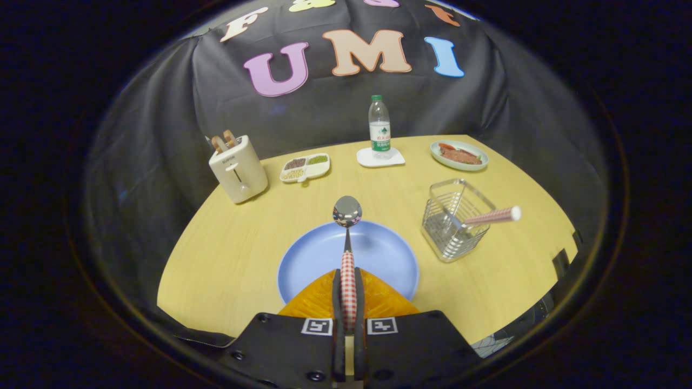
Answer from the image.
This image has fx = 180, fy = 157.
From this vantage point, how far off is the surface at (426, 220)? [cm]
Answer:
roughly 28 centimeters
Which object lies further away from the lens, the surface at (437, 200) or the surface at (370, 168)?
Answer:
the surface at (370, 168)
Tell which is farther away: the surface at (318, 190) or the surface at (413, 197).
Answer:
the surface at (318, 190)
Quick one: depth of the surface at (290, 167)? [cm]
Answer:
roughly 56 centimeters
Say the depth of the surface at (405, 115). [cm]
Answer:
roughly 68 centimeters
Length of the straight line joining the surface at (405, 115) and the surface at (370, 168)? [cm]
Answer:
roughly 42 centimeters
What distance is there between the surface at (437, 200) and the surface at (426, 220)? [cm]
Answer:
roughly 7 centimeters
